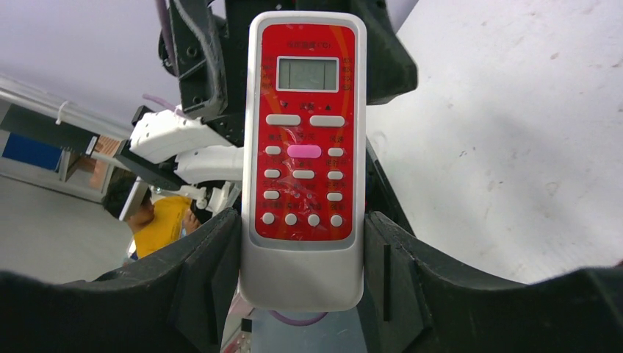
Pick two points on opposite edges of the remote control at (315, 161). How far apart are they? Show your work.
Real size ≈ 5.2 cm
Edge pixels: (244, 160), (364, 162)
Apparent size = √((364 − 244)² + (162 − 160)²) = 120 px
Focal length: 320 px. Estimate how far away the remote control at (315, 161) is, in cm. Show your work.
Distance from the camera = focal length × real size / apparent size = 320 × 5.2 / 120 = 13.9 cm
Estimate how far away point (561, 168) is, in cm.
27.7
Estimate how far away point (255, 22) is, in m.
0.141
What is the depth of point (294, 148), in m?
0.136
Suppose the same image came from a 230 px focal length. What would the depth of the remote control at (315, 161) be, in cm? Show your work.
Distance from the camera = focal length × real size / apparent size = 230 × 5.2 / 120 = 10.0 cm
